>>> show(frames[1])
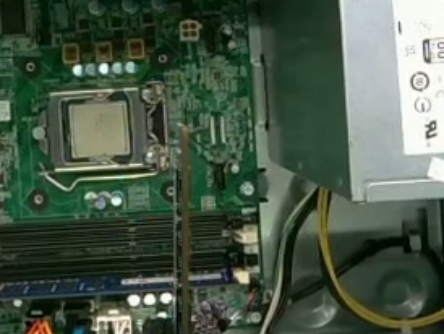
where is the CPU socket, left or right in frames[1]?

left

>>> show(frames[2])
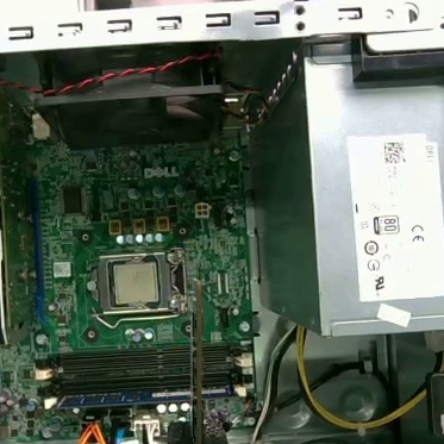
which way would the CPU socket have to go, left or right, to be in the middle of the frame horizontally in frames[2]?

right

